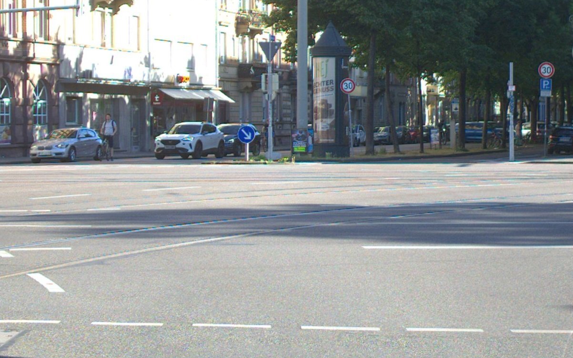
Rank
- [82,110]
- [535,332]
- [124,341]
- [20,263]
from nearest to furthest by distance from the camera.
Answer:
[124,341]
[535,332]
[20,263]
[82,110]

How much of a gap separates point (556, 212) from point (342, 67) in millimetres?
42890

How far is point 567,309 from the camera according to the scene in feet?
40.1

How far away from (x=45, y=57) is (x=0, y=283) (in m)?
61.0

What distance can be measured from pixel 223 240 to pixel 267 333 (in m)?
7.00

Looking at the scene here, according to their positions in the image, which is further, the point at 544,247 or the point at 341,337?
the point at 544,247

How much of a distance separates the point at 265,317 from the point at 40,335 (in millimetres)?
1756

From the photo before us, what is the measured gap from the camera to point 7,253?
52.8 feet

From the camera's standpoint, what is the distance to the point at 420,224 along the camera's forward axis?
784 inches

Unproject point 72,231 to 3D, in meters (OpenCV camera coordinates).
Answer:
(-2.45, 0.59, 18.76)

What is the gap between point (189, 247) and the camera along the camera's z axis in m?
16.9

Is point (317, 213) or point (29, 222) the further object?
point (317, 213)

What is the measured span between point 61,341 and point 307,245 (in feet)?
23.6

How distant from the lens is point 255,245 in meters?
17.1

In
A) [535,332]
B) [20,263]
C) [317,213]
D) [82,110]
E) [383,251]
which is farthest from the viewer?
[82,110]

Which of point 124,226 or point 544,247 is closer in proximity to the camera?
point 544,247

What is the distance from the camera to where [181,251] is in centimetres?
1636

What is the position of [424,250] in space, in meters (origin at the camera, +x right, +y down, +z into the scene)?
(1.42, 0.73, 16.79)

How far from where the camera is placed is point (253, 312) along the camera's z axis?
11.6 metres

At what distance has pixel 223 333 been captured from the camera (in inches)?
416

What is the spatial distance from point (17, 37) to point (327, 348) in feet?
207

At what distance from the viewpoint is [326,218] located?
21125mm

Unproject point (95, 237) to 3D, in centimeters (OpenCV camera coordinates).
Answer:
(-212, 64, 1817)
